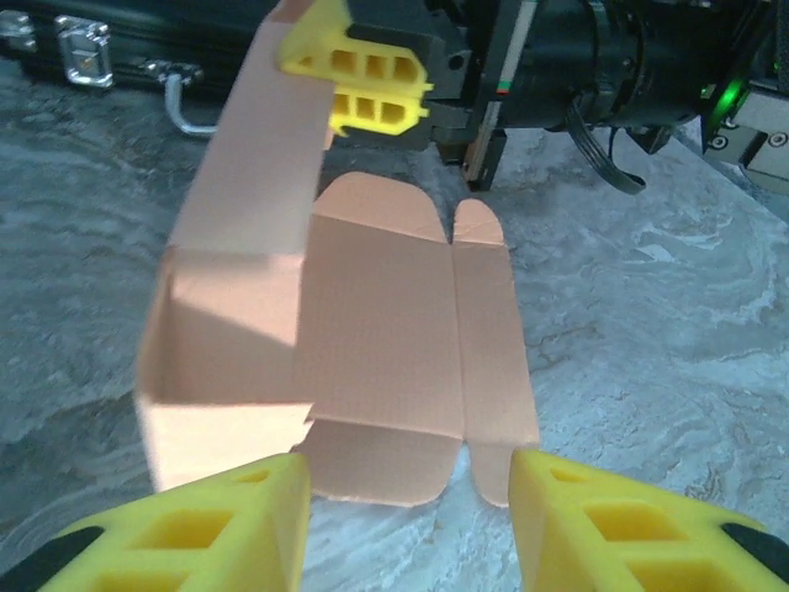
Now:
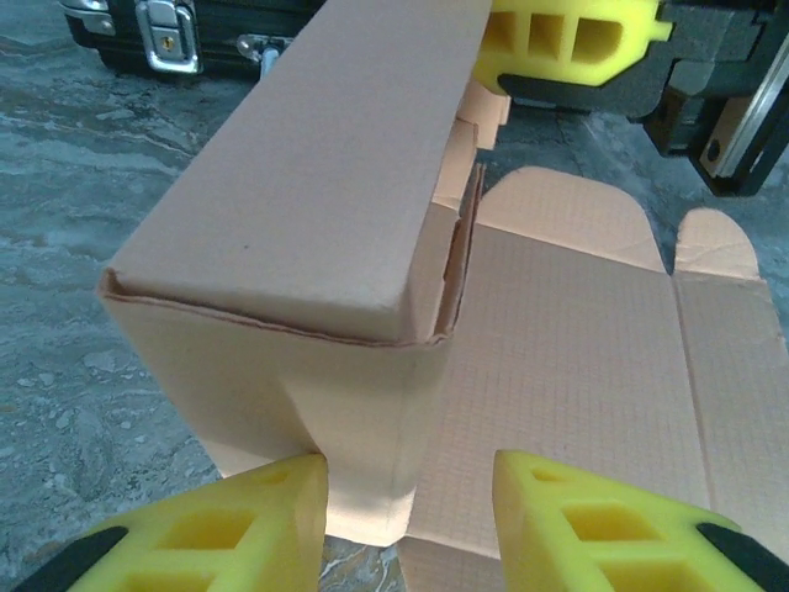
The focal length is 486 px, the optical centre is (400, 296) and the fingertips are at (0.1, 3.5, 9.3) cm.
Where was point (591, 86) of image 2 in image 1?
[393, 135]
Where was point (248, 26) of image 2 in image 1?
[154, 53]
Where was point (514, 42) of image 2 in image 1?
[349, 109]
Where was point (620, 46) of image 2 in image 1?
[405, 117]
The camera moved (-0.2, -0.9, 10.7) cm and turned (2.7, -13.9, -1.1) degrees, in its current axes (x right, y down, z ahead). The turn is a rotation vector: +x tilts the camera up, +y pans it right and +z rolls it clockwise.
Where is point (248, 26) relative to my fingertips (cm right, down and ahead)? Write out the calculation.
Match in image 1: (154, 53)
Lens distortion: small
Corrected for the turn = (154, 53) rotated by (-2.7, 13.9, 1.1) degrees = (296, 96)
Disparity in y = 96 - 26 = 70 px
Pixels from centre = 96 - 296 = -200 px
Depth = (focal length * move down - pixels from centre * move ahead) / disparity = (486 * (-0.9) - (-200) * 10.7) / 70 = (-437.4 - (-2140)) / 70 = 1702.6 / 70 = 24.3 cm
Right of the camera ~ -7.7 cm
Down from the camera ~ -13.7 cm
From the fingertips = (right, down, depth) - fingertips = (-7.7, -13.7, 24.3) - (0.1, 3.5, 9.3) = (-7.8, -17.2, 15.0) cm
Would closing now pinch that exact spot? no
